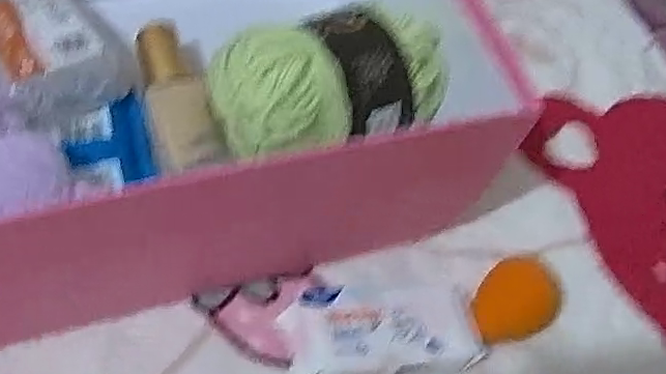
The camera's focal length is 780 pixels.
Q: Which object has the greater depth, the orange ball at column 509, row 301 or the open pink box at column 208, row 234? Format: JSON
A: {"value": "orange ball"}
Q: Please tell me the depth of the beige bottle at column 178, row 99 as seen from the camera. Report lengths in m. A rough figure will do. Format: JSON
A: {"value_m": 0.37}
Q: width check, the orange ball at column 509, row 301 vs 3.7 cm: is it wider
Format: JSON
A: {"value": true}
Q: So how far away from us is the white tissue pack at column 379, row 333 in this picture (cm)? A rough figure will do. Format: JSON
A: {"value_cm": 35}
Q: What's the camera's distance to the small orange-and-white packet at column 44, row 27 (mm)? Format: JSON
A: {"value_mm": 362}
